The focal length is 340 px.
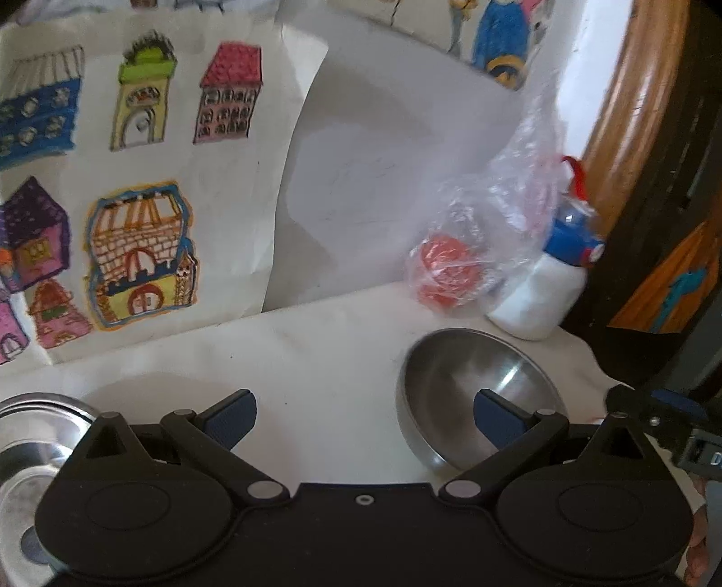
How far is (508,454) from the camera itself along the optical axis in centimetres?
7.0

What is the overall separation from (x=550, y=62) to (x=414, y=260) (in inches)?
11.88

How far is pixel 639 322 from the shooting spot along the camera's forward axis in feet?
2.112

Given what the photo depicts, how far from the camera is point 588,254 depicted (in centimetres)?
26.9

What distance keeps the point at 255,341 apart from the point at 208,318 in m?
0.041

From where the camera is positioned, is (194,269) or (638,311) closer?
(194,269)

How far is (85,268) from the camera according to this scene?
157mm

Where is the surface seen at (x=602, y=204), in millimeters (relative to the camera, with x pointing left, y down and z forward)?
(-286, -129, 317)

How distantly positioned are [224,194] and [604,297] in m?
0.650

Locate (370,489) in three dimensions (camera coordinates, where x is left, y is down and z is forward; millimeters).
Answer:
(-1, 36, 62)

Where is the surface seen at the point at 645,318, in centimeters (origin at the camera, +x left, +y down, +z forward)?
(-71.4, 1.6, 63.7)

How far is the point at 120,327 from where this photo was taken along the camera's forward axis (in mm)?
196

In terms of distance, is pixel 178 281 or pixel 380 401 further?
pixel 380 401

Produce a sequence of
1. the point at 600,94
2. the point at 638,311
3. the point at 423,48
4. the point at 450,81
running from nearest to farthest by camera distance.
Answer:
1. the point at 423,48
2. the point at 450,81
3. the point at 600,94
4. the point at 638,311

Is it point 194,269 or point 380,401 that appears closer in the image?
point 194,269

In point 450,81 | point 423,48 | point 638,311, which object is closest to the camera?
point 423,48

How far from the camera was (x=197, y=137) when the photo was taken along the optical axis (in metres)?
0.159

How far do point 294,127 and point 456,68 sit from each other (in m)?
0.153

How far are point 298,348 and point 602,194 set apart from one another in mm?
380

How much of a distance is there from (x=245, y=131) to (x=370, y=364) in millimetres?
191

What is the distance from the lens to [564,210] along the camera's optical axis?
0.273m

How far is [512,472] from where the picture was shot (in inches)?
2.49

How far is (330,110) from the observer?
0.198m
